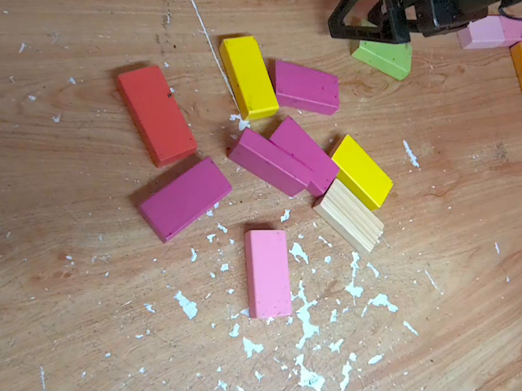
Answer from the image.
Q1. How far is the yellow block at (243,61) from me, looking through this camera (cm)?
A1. I'd estimate 30.3cm.

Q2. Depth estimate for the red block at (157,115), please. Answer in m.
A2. 0.268m from the camera.

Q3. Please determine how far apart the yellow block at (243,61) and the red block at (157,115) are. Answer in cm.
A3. Roughly 8.2cm in a straight line.

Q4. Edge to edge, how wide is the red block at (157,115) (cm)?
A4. 3.1cm wide.

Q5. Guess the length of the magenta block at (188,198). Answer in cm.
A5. 6.0cm end to end.

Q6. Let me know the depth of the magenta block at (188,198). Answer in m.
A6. 0.269m or so.

